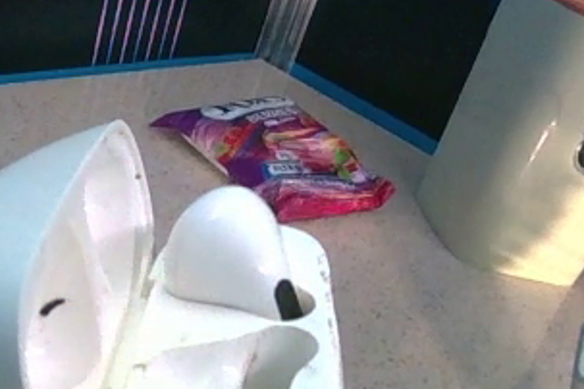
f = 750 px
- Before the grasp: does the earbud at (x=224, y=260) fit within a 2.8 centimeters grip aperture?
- yes
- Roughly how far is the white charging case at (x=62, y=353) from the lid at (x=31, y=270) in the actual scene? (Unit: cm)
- 1.0 centimeters
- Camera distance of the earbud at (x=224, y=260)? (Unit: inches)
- 3.1 inches
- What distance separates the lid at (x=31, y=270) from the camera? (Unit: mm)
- 60 millimeters
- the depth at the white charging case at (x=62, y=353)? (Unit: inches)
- 2.6 inches
